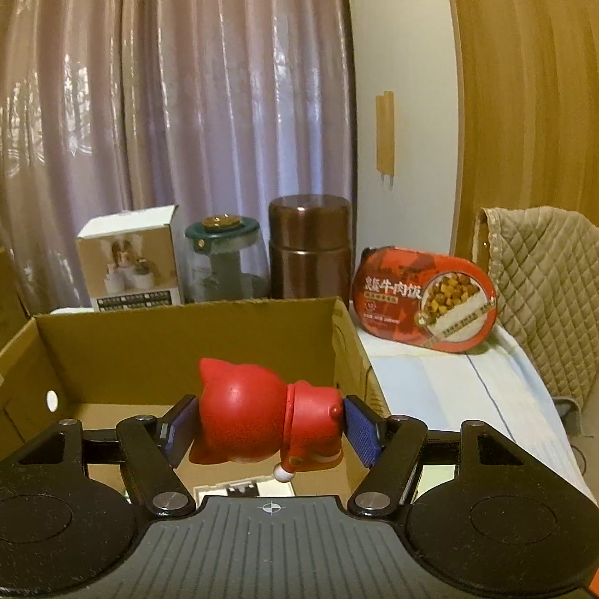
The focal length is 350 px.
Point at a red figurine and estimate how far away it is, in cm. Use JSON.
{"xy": [252, 417], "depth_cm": 12.1}
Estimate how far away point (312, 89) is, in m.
1.072
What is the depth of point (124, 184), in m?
1.239
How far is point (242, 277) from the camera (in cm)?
45.6
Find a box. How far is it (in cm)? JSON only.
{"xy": [129, 252], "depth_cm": 41.0}
